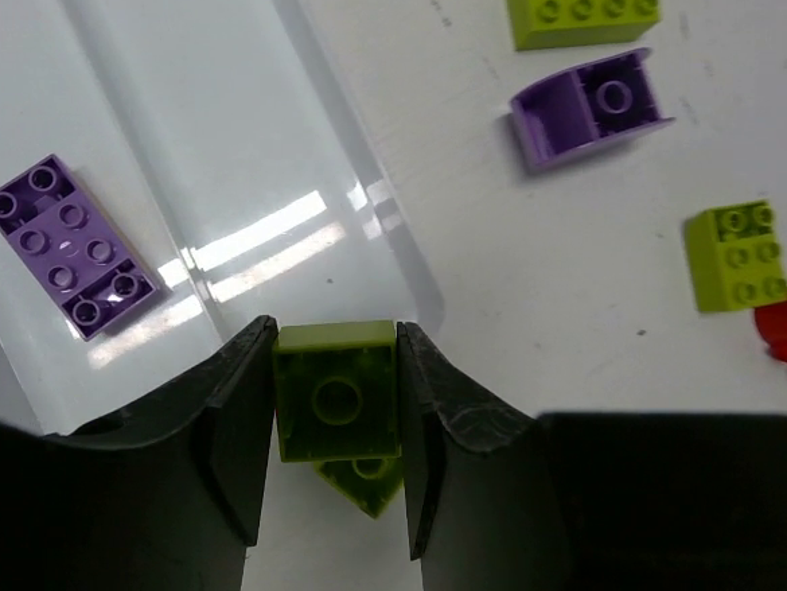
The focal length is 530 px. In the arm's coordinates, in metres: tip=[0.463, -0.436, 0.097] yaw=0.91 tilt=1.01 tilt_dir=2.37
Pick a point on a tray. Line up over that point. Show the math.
Tray: pixel (206, 66)
Where the gripper would land: (338, 332)
Error right in the image ≈ -0.047 m
Error up in the image ≈ 0.111 m
Image right, in the arm's axes = (cos(yaw), sin(yaw)) = (cos(0.91), sin(0.91)) = (0.614, 0.790)
Image up, in the arm's axes = (-sin(yaw), cos(yaw)) = (-0.790, 0.614)
Move = error right × image right + error up × image up = -0.047 × (0.614, 0.790) + 0.111 × (-0.790, 0.614) = (-0.117, 0.031) m
Goal = tip + move = (0.463, -0.436) + (-0.117, 0.031) = (0.346, -0.405) m
Distance to move = √((-0.117)² + 0.031²) = 0.121 m
Lined up to begin with (within 0.02 m)? 0.121 ≥ 0.02, so no
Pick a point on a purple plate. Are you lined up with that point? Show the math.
Purple plate: pixel (69, 244)
Where the gripper would land: (338, 332)
Error right in the image ≈ -0.092 m
Error up in the image ≈ 0.031 m
Image right, in the arm's axes = (cos(yaw), sin(yaw)) = (cos(0.91), sin(0.91)) = (0.614, 0.790)
Image up, in the arm's axes = (-sin(yaw), cos(yaw)) = (-0.790, 0.614)
Move = error right × image right + error up × image up = -0.092 × (0.614, 0.790) + 0.031 × (-0.790, 0.614) = (-0.081, -0.054) m
Goal = tip + move = (0.463, -0.436) + (-0.081, -0.054) = (0.382, -0.490) m
Distance to move = √((-0.081)² + (-0.054)²) = 0.097 m
Lined up (within 0.02 m)? 0.097 ≥ 0.02, so no
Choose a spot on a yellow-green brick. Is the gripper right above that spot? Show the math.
Yellow-green brick: pixel (336, 409)
Where the gripper would land: (338, 332)
Error right in the image ≈ -0.001 m
Error up in the image ≈ -0.020 m
Image right, in the arm's axes = (cos(yaw), sin(yaw)) = (cos(0.91), sin(0.91)) = (0.614, 0.790)
Image up, in the arm's axes = (-sin(yaw), cos(yaw)) = (-0.790, 0.614)
Move = error right × image right + error up × image up = -0.001 × (0.614, 0.790) + (-0.020) × (-0.790, 0.614) = (0.015, -0.013) m
Goal = tip + move = (0.463, -0.436) + (0.015, -0.013) = (0.478, -0.449) m
Distance to move = √(0.015² + (-0.013)²) = 0.01985 m
Lined up (within 0.02 m)? 0.01985 < 0.02, so yes
